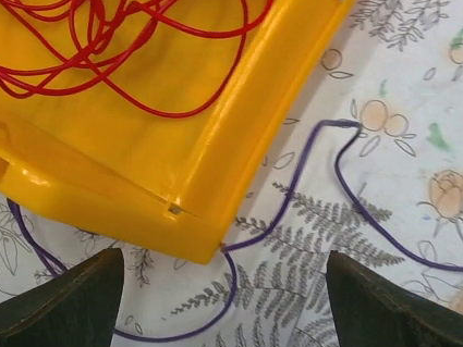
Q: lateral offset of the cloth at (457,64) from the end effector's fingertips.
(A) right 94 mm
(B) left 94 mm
A
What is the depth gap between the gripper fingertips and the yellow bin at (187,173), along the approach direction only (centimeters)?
1.3 cm
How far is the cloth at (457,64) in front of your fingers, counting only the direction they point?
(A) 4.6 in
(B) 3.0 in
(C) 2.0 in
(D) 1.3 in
B
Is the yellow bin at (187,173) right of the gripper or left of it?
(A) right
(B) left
B
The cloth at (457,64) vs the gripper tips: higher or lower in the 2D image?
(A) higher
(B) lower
A
